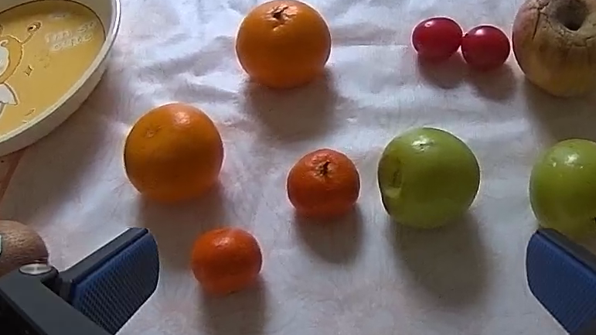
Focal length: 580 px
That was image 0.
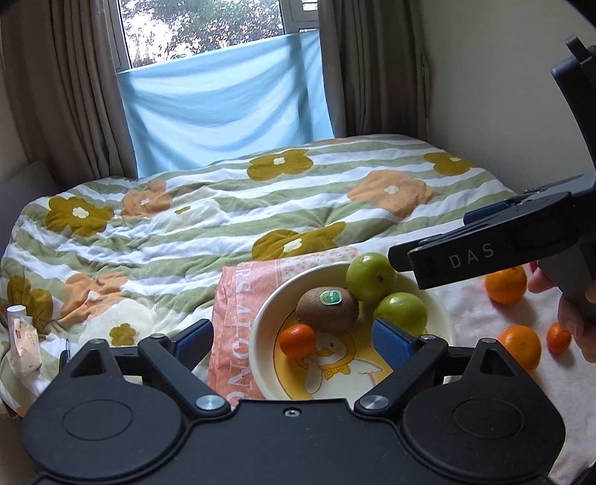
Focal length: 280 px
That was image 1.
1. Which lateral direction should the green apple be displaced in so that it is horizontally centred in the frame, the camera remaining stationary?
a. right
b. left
b
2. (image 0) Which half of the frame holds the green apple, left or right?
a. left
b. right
b
